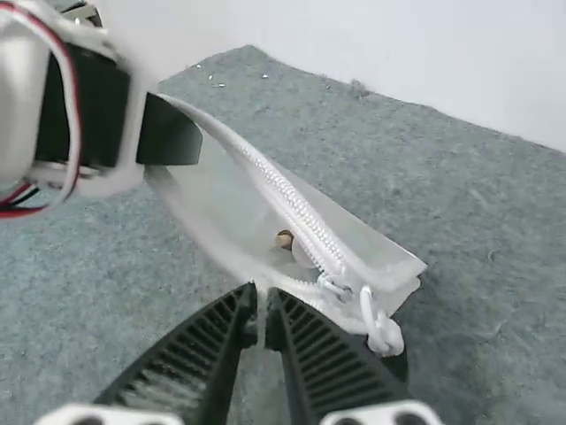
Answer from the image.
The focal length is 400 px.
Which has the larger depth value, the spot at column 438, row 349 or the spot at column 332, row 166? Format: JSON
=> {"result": "spot at column 332, row 166"}
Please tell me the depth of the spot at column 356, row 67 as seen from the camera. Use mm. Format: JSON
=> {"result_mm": 527}
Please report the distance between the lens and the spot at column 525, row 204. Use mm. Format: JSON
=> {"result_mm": 337}
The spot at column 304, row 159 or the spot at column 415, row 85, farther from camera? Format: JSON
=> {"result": "spot at column 415, row 85"}
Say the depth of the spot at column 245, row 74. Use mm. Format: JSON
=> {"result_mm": 552}
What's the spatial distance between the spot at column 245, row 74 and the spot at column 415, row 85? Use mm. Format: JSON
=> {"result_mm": 227}
